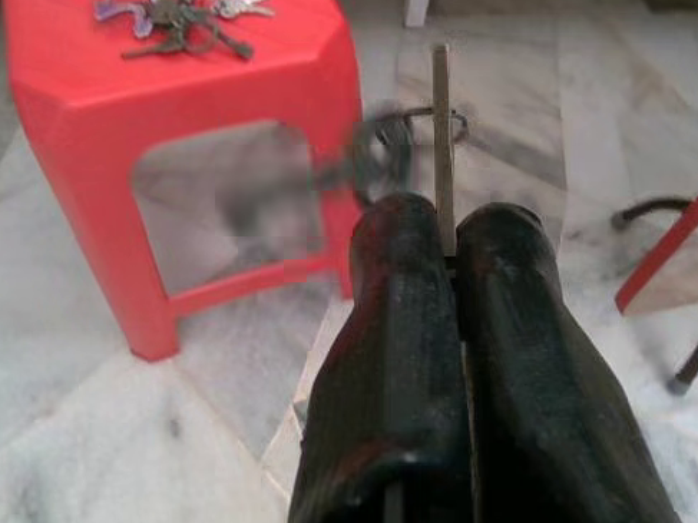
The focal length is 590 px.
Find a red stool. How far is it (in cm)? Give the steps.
Pixel: (93, 106)
Edges: (36, 153), (352, 44)
Apparent size = sqrt((352 - 36)^2 + (153 - 44)^2) = 334 px
True size ≈ 27.0 cm
Depth = focal length * true size / apparent size = 590 * 27.0 / 334 = 47.7 cm
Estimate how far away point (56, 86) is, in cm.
44.7
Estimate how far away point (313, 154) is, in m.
0.57
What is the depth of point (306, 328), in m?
0.82
